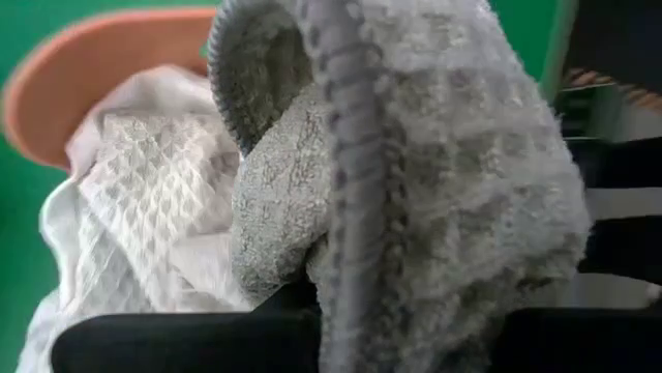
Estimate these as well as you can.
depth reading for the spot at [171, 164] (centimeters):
13
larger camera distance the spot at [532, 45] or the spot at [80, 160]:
spot at [532, 45]
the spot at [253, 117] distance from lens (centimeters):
9
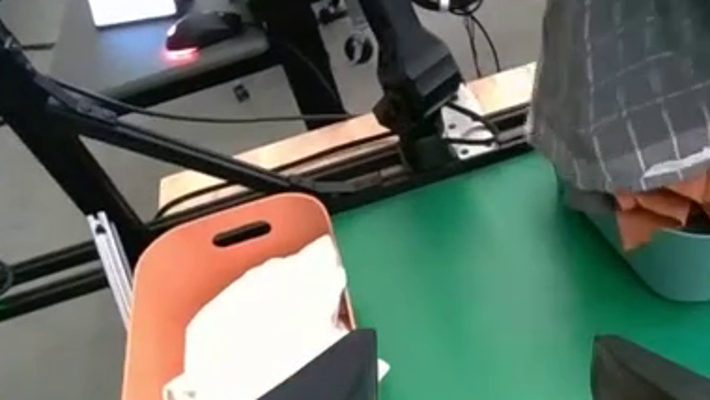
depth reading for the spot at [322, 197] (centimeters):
75
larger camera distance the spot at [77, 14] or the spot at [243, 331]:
spot at [77, 14]
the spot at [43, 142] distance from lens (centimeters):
63
